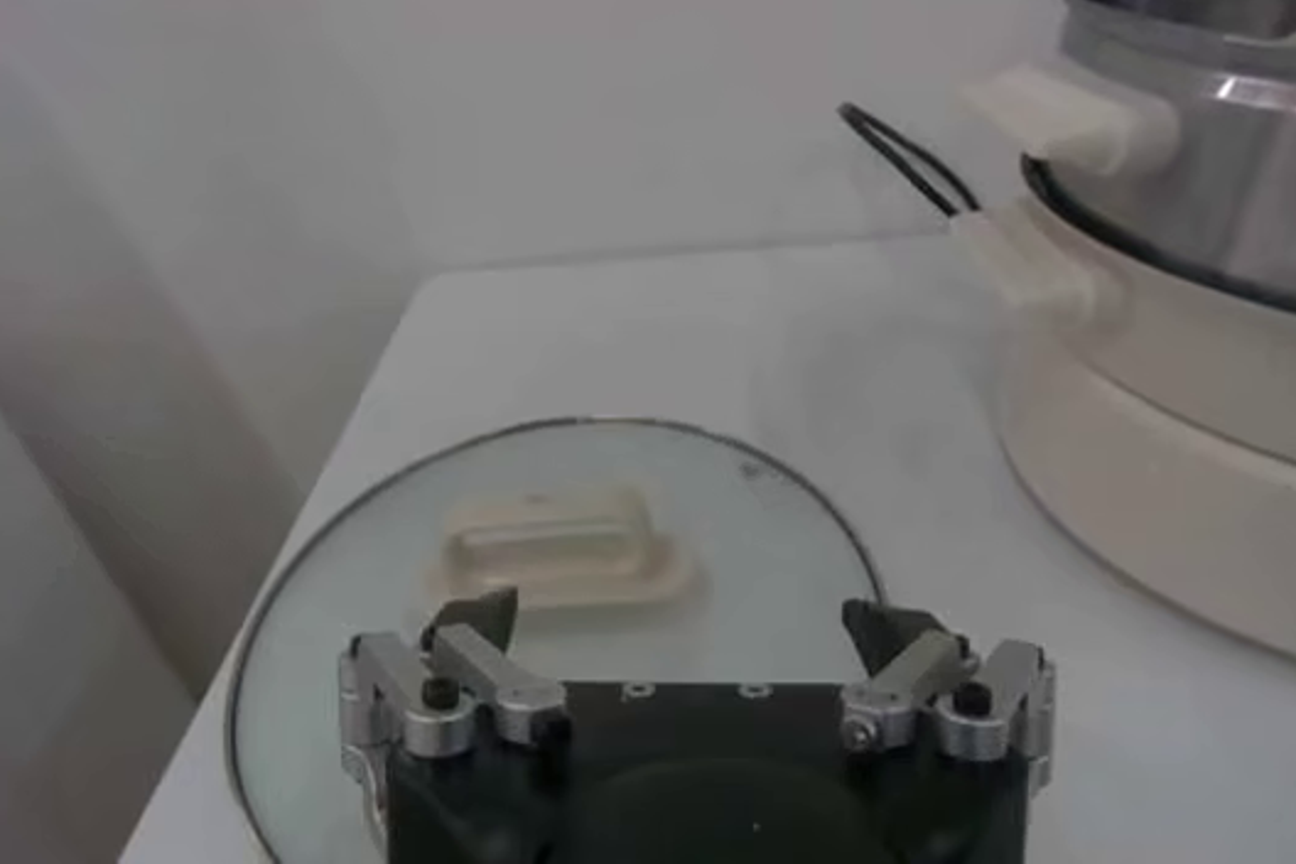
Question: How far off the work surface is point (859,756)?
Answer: approximately 170 millimetres

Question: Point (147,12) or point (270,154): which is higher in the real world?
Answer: point (147,12)

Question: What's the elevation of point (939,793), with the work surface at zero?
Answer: approximately 171 millimetres

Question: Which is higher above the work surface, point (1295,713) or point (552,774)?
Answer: point (552,774)

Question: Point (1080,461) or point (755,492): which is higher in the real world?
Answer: point (1080,461)

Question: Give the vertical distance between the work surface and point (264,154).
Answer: approximately 105 millimetres

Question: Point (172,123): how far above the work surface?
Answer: approximately 133 millimetres

